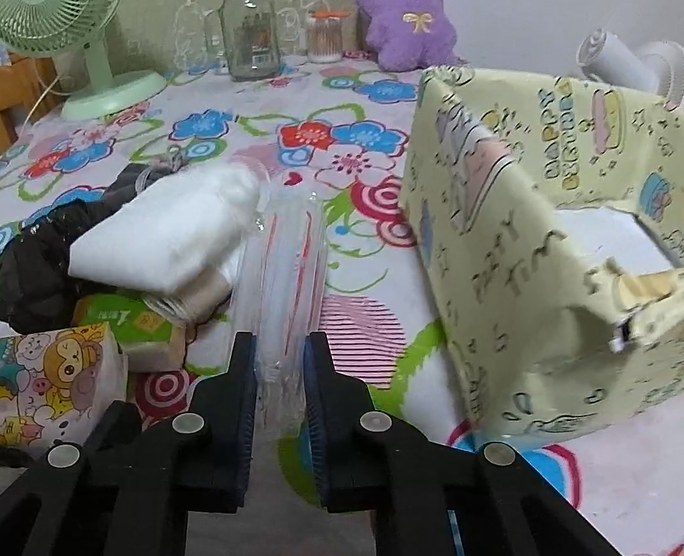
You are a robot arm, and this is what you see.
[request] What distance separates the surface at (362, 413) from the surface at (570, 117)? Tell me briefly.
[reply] Around 20.9 centimeters.
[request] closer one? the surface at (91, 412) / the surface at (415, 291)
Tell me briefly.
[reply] That would be the surface at (91, 412).
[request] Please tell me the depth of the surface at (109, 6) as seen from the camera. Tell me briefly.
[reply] Looks like 34.4 centimeters.
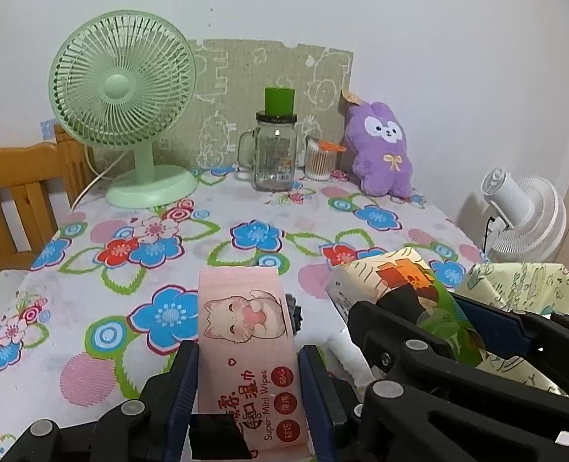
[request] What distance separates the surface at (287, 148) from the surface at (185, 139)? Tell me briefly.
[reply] Around 23.7 centimeters.
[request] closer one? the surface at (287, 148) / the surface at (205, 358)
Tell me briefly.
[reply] That would be the surface at (205, 358).
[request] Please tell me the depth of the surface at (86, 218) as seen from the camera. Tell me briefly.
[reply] Looks like 44.4 centimeters.
